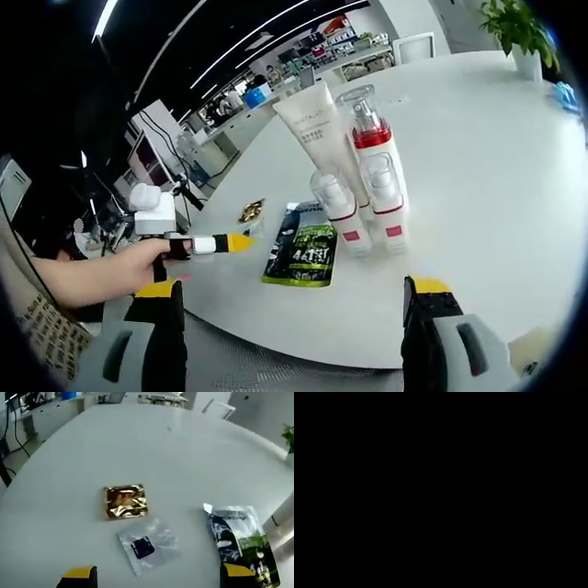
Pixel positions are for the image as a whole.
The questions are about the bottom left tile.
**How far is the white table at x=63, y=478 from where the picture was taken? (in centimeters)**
21.2 cm.

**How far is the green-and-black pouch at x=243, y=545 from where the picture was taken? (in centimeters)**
16.3 cm.

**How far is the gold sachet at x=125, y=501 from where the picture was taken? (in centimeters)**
19.4 cm.

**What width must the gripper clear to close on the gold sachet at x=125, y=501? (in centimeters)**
5.9 cm.

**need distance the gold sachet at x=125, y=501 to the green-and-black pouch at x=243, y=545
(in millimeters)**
185 mm.

